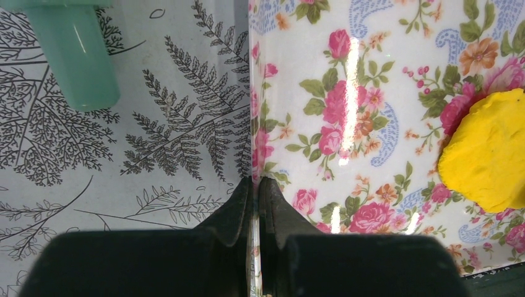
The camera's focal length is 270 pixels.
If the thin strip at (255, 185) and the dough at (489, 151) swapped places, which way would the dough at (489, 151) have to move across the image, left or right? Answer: left
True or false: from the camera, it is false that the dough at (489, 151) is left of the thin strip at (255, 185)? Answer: true
